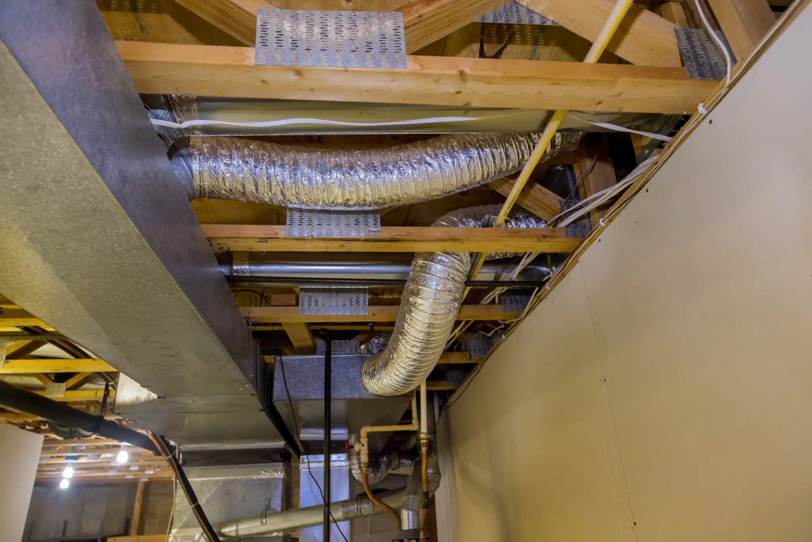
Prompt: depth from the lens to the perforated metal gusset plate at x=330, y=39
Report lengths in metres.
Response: 1.276 metres

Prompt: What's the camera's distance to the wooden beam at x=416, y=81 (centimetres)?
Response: 129.2 centimetres

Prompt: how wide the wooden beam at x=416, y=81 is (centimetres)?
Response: 9.2 centimetres

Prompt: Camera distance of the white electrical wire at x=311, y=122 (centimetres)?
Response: 147.4 centimetres

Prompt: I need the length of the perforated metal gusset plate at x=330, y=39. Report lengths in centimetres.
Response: 29.7 centimetres

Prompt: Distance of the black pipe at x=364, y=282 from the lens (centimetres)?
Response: 224.0 centimetres

